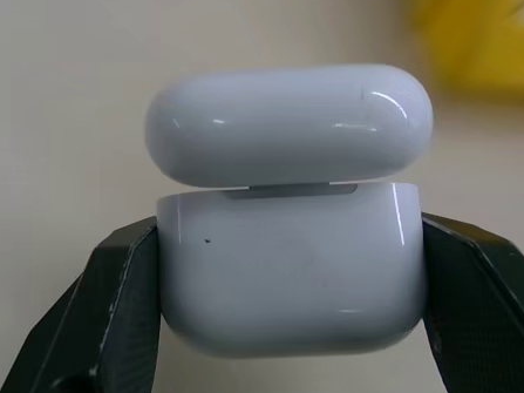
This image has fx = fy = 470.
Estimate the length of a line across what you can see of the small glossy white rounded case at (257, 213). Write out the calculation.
Physical size ≈ 4.9 cm
Edge pixels: (158, 218), (419, 205)
Size in pixels = √((419 - 158)² + (218 - 205)²) = 261 px
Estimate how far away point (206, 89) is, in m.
0.08
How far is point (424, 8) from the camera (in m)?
0.21
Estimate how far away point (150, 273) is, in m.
0.08
